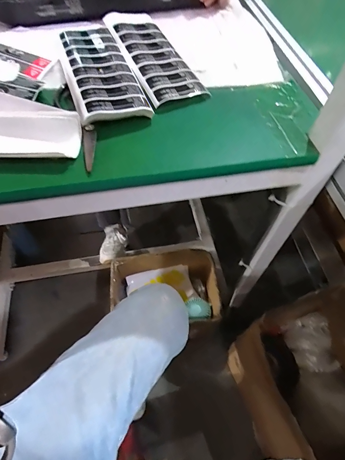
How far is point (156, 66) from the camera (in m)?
0.44
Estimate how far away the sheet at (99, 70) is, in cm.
43.2
